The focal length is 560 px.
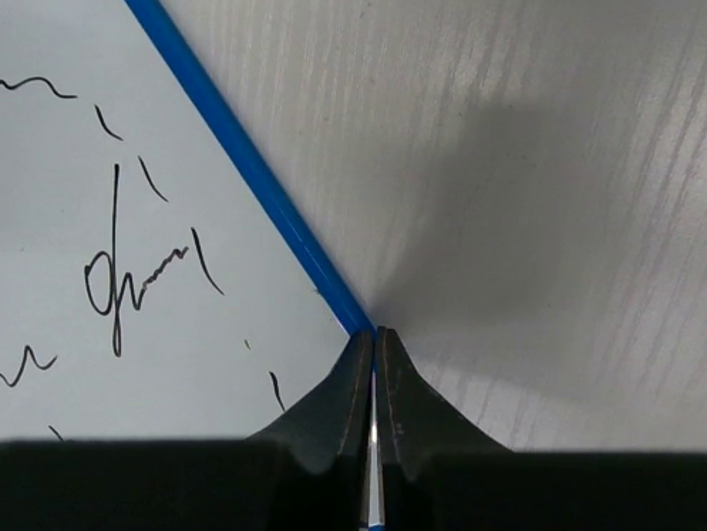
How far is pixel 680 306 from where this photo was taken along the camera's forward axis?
4.85 inches

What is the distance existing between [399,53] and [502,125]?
0.092 ft

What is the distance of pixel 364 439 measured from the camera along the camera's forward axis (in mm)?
82

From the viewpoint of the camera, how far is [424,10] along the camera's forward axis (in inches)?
4.69

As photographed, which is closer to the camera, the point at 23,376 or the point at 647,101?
the point at 647,101

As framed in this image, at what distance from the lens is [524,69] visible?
11.6cm

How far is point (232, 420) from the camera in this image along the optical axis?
0.594 feet

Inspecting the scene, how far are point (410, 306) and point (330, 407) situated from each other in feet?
0.187

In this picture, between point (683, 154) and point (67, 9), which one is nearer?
point (683, 154)

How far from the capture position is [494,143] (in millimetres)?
124

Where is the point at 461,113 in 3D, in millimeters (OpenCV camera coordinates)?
(24, -34, 124)

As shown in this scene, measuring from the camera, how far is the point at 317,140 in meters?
0.138

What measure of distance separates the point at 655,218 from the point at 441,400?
6.5 centimetres

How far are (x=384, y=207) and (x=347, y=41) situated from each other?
0.039 meters

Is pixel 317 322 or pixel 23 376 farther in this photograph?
pixel 23 376

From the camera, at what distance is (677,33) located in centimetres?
10.5

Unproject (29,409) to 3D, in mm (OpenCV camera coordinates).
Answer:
(-124, 55, 216)

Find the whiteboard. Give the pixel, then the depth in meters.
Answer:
(50, 242), 0.179 meters
